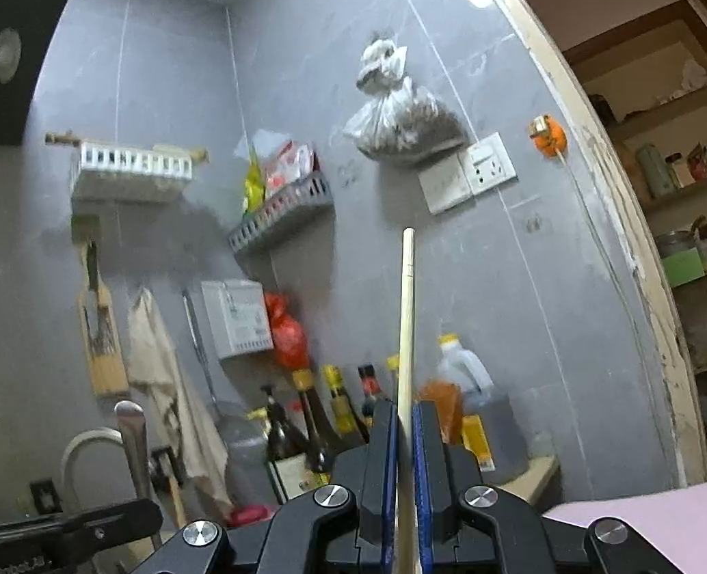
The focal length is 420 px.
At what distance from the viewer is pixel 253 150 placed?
1082mm

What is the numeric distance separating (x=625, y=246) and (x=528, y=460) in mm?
391

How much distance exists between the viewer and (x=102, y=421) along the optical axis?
616 mm

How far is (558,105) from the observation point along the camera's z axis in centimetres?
59.2

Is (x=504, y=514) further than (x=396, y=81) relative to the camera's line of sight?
No

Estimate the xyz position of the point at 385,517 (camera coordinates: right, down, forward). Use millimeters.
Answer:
(5, 45, 73)

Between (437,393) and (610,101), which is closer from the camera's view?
(437,393)

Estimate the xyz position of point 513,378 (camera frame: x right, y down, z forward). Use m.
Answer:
(0.267, 0.154, 0.657)

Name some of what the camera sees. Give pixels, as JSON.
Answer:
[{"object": "pale chopstick", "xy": [406, 328]}]

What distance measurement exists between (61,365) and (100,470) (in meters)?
0.193

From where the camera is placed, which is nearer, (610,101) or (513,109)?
(513,109)

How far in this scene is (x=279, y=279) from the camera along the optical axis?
103.1 centimetres

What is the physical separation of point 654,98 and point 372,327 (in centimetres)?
177.1

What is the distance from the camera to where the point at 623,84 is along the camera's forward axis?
1546mm

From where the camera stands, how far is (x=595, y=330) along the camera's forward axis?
1.872ft

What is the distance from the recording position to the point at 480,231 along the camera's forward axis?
690 millimetres

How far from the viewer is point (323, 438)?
2.246 feet

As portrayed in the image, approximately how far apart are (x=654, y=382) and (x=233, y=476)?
77.2 cm
